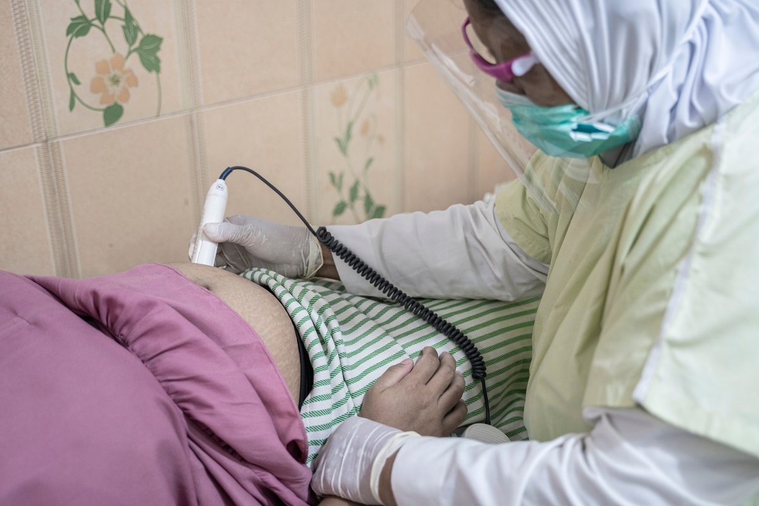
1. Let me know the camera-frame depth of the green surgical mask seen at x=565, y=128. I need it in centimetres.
79.8 cm or so.
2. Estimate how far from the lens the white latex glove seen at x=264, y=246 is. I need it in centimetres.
It's 112.0 cm away.
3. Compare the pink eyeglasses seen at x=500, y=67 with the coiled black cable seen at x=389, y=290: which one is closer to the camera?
The pink eyeglasses sits closer.
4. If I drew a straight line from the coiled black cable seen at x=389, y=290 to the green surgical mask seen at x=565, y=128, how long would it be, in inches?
approx 16.8 in
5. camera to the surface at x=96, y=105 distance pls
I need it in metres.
Looks like 1.095 m.
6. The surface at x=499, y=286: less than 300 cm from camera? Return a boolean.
True
